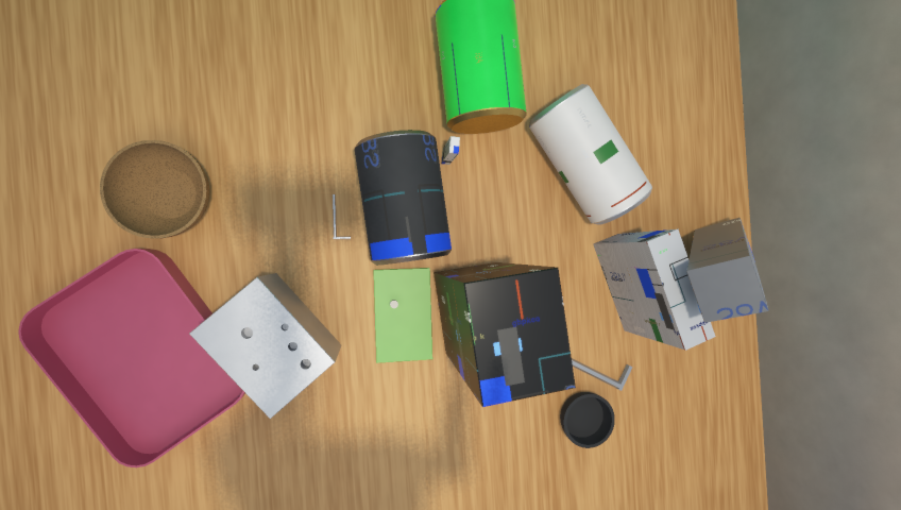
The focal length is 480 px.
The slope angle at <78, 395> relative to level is 90 degrees.
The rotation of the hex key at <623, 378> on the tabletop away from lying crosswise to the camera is 27 degrees.
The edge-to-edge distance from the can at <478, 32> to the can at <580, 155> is 0.9 cm.
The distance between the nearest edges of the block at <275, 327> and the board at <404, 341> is 3.3 cm.
